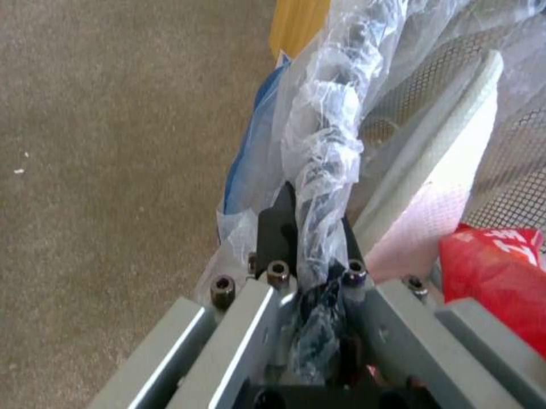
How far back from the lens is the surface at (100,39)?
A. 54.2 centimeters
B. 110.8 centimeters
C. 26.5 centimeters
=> A. 54.2 centimeters
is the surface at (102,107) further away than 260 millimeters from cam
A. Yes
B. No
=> A. Yes
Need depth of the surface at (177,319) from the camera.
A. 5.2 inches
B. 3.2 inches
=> B. 3.2 inches
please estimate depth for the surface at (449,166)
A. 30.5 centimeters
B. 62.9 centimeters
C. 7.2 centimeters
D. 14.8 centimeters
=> D. 14.8 centimeters
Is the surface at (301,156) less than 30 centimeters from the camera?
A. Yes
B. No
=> A. Yes
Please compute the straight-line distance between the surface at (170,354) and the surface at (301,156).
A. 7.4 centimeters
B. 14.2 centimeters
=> A. 7.4 centimeters
